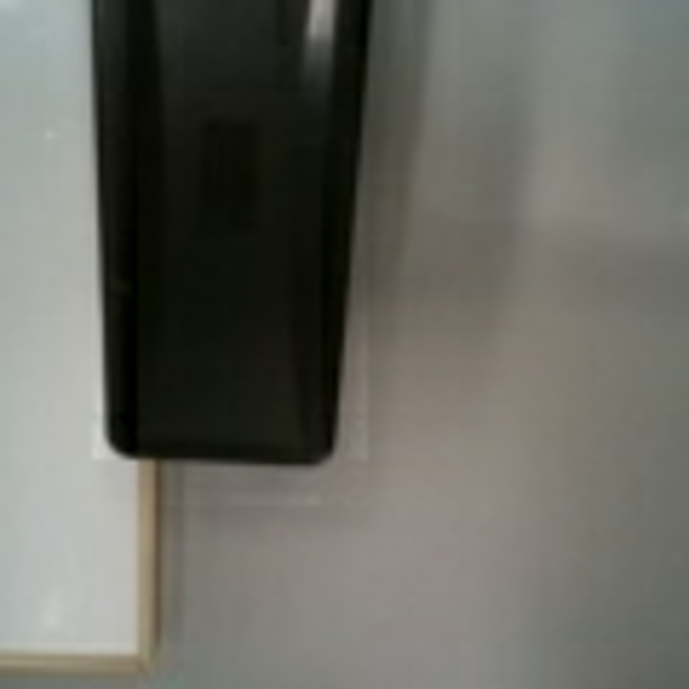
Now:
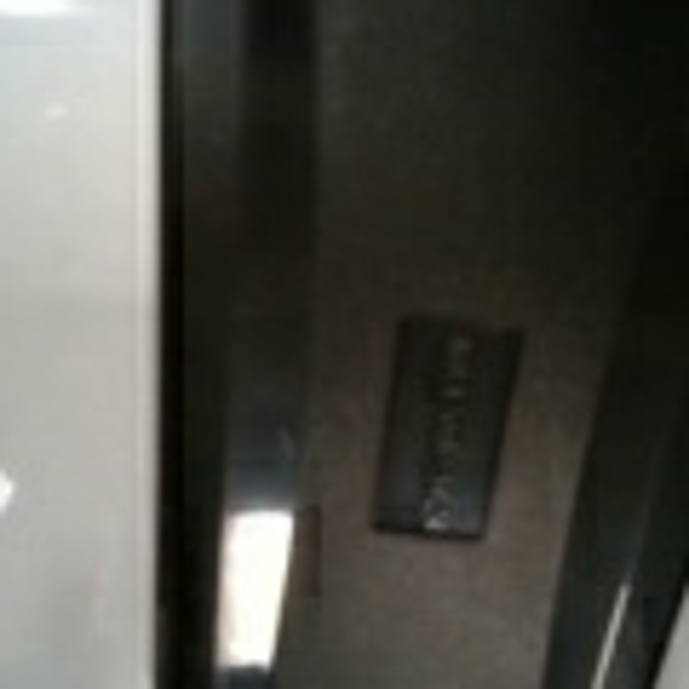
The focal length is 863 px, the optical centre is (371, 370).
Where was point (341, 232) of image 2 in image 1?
[172, 84]
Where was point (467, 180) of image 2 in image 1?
[222, 59]
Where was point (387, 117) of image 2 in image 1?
[186, 32]
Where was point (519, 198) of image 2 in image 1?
[245, 66]
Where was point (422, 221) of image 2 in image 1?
[206, 77]
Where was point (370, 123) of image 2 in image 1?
[179, 35]
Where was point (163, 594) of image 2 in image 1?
[106, 277]
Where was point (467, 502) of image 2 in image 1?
[243, 215]
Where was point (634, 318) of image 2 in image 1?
[300, 119]
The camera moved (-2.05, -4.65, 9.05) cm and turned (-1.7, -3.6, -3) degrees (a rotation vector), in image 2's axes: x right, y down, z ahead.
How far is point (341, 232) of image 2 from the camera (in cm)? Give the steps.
Match in image 1: (172, 84)
Lens distortion: small
Corrected for the turn = (172, 84) rotated by (1.7, 3.6, 3) degrees = (242, 50)
Parallax in y = 50 - 232 = -182 px
Pixels from centre = 50 - 370 = -320 px
Depth = (focal length × move down - pixels from centre × move ahead) / parallax = (863 × (-4.65) - (-320) × 9.05) / (-182) = (-4012.95 - (-2896)) / (-182) = -1116.95 / (-182) = 6.1 cm
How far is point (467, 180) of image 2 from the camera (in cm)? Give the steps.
Match in image 1: (222, 59)
Lens distortion: small
Corrected for the turn = (222, 59) rotated by (1.7, 3.6, 3) degrees = (293, 26)
Parallax in x = 293 - 467 = -174 px
Pixels from centre = 293 - 371 = -78 px
Depth = (focal length × move right - pixels from centre × move ahead) / parallax = (863 × (-2.05) - (-78) × 9.05) / (-174) = (-1769.15 - (-705.9)) / (-174) = -1063.25 / (-174) = 6.1 cm
